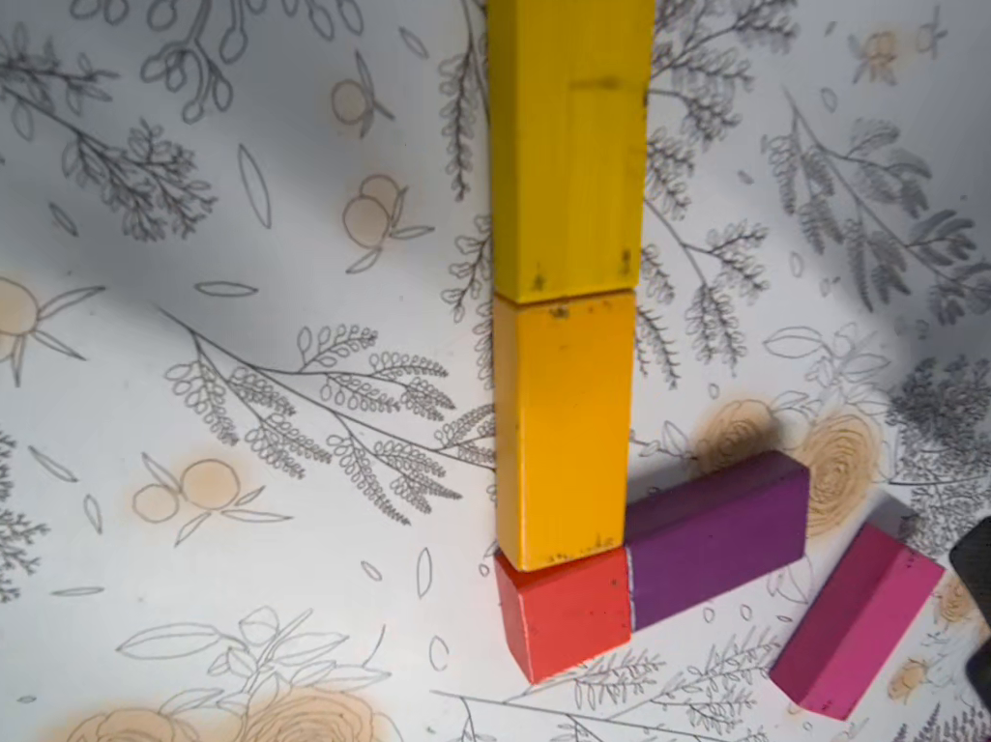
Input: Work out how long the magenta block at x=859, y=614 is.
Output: Best guess, 0.059 meters.
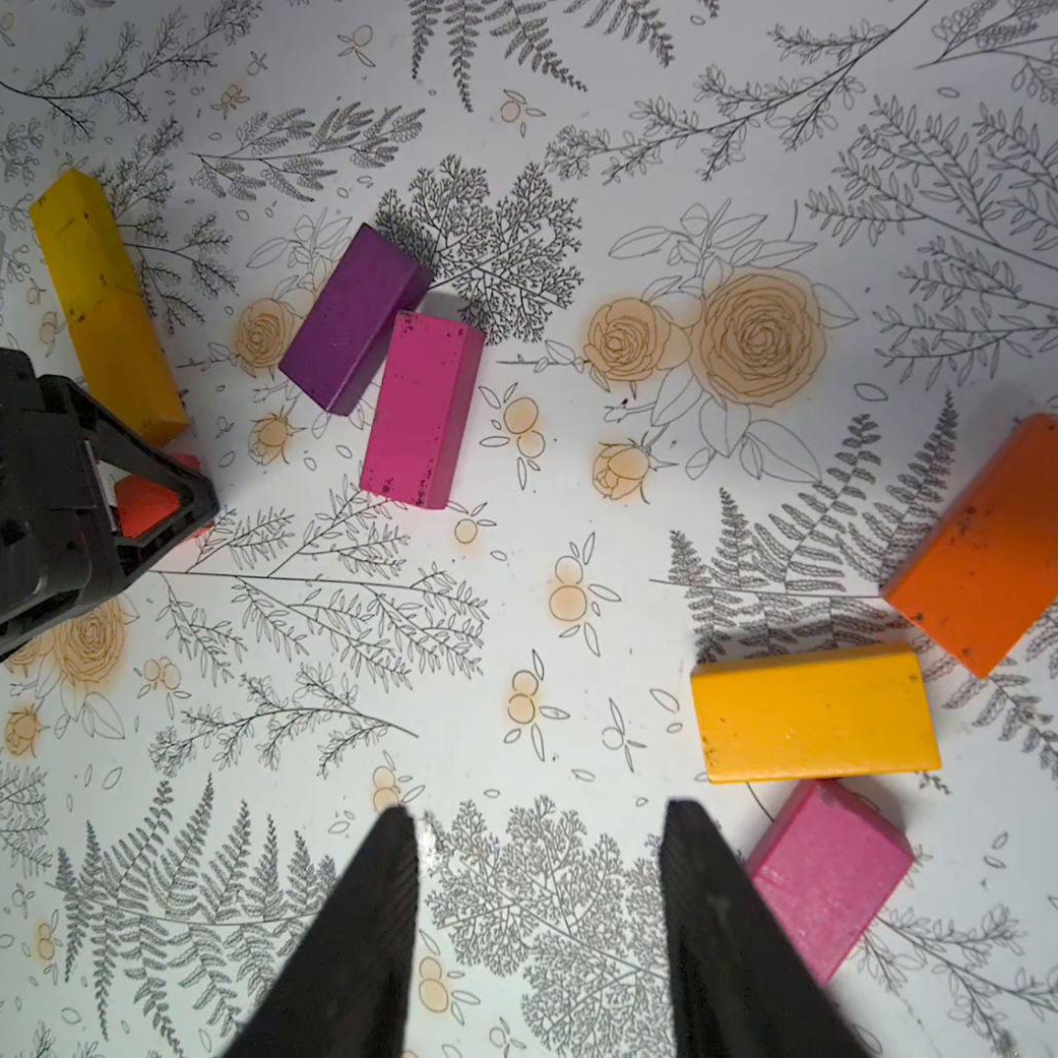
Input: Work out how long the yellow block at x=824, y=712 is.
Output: Best guess, 0.059 meters.
